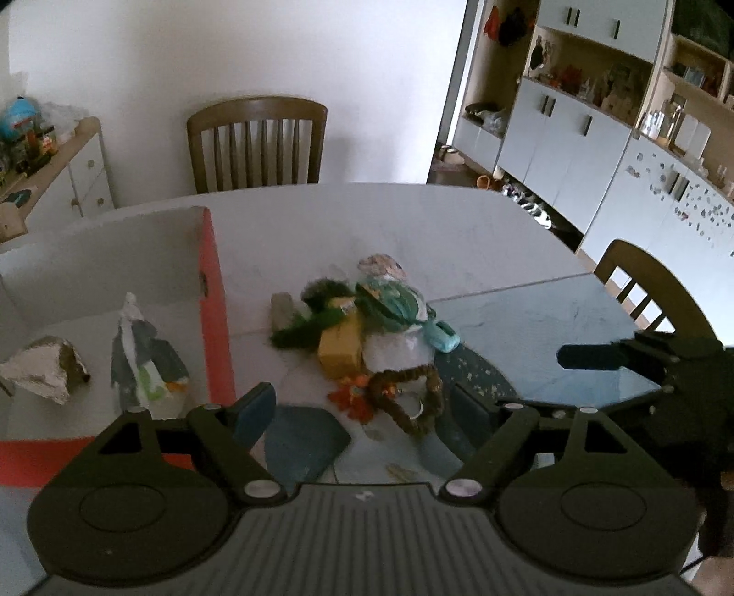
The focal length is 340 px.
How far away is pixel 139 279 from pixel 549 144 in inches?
96.56

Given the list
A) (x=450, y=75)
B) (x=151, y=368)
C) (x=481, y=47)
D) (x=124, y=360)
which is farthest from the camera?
(x=481, y=47)

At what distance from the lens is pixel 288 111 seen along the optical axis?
0.941 meters

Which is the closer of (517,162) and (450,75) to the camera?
(450,75)

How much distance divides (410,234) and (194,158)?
0.804m

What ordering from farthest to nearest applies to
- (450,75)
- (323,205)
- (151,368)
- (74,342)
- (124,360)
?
(450,75) > (323,205) > (74,342) > (124,360) > (151,368)

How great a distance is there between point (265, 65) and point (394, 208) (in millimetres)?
786

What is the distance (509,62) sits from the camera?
7.342 ft

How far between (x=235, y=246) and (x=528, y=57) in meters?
2.614

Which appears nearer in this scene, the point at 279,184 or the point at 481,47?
the point at 279,184

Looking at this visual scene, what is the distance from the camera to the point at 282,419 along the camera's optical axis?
0.268m

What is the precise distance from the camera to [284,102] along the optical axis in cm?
92.1

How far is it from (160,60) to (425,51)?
913mm

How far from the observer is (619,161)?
4.784 ft

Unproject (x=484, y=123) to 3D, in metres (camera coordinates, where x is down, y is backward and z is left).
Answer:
(-1.510, -2.434, -1.004)

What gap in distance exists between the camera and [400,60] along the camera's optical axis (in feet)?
3.275

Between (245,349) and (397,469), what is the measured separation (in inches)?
6.95

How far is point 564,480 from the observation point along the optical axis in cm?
5.3

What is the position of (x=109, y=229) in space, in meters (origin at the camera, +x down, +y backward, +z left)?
(-0.072, -0.255, 0.241)

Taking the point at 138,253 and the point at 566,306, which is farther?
the point at 566,306

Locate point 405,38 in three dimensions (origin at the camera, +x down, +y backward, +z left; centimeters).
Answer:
(-94.3, -93.5, -14.9)

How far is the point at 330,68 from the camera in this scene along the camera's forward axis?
0.950 m

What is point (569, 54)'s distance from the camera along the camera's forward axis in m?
1.684
